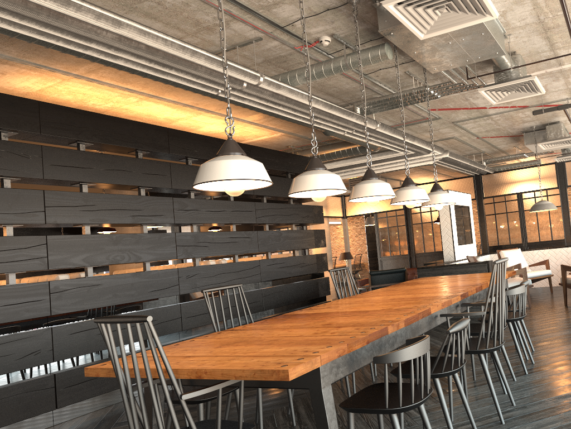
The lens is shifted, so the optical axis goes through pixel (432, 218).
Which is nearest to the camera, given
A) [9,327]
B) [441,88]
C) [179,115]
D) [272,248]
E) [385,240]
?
[9,327]

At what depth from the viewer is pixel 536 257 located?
32.9ft

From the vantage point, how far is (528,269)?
9.31m

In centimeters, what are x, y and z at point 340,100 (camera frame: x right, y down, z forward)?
(-117, -151, 588)

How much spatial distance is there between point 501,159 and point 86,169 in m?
7.77

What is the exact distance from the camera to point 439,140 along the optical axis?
872 centimetres

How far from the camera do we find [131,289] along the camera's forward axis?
453cm

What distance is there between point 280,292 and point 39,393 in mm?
2928

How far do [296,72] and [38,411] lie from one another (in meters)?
3.54

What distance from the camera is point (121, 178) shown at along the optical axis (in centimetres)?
456

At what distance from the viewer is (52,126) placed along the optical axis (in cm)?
405

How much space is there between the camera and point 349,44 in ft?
14.2

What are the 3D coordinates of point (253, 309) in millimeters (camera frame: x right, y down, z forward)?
(-2291, 1161, 5958)

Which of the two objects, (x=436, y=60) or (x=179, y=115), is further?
(x=179, y=115)

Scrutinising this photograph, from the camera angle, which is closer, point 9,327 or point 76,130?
point 9,327

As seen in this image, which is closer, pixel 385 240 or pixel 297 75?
pixel 297 75

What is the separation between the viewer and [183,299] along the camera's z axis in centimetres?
510

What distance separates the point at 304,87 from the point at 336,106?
0.58 meters

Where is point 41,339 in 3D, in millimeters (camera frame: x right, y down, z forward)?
(-3204, 984, 3804)

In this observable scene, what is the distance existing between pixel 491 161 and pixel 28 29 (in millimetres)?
8513

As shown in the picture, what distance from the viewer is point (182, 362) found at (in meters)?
1.97

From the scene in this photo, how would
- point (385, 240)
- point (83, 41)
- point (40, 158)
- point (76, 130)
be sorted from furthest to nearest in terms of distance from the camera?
1. point (385, 240)
2. point (76, 130)
3. point (40, 158)
4. point (83, 41)

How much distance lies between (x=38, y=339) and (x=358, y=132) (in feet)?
12.7
